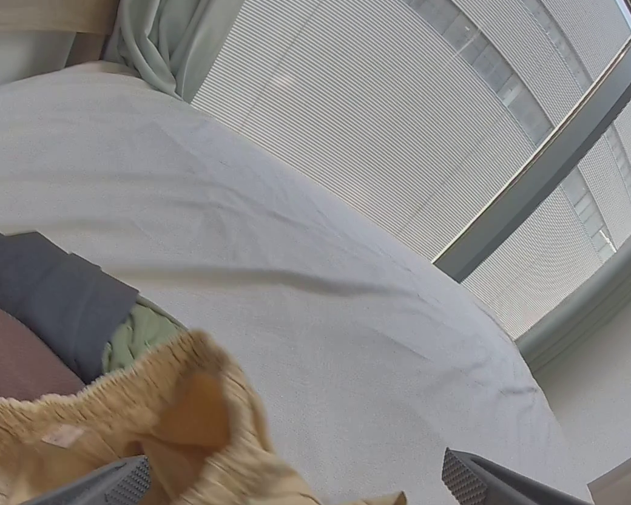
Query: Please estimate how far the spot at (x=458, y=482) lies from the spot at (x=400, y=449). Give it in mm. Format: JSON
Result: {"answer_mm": 316}
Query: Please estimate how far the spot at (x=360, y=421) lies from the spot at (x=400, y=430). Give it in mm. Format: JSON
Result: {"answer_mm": 74}
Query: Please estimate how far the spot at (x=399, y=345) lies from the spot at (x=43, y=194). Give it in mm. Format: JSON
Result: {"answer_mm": 575}
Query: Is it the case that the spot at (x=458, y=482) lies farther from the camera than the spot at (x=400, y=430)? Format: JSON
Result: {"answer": false}
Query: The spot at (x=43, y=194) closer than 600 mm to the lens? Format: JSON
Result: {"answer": true}
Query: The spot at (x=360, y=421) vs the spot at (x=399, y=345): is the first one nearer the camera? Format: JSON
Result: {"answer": true}
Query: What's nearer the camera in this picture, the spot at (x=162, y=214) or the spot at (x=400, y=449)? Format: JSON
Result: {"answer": "spot at (x=400, y=449)"}
